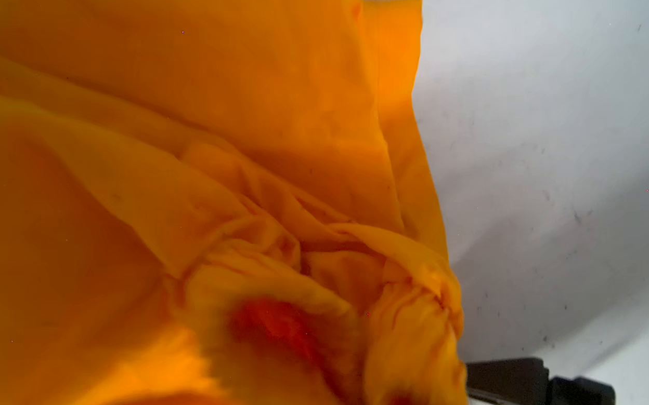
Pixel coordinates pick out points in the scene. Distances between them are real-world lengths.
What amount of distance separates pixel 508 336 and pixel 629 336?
0.114 metres

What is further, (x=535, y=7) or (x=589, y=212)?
(x=589, y=212)

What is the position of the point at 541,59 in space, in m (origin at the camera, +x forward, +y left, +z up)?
(0.196, -0.127, 0.078)

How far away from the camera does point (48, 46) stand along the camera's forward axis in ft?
0.459

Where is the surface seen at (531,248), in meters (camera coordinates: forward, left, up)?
(0.207, -0.133, -0.027)

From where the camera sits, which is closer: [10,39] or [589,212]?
[10,39]

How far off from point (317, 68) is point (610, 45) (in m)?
0.194

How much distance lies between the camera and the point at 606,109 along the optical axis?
0.681 feet

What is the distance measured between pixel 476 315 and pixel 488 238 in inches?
1.82

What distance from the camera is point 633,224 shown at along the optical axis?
0.222m

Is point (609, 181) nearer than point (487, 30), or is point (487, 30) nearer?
point (487, 30)

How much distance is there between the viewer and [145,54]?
0.466 ft

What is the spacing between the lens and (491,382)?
0.150 m

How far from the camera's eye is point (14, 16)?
139mm

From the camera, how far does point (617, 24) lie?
204 mm

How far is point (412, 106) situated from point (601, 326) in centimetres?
20.8

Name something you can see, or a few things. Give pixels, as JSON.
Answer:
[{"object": "bunched gathered waistband", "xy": [286, 316]}]

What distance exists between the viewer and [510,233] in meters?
0.203
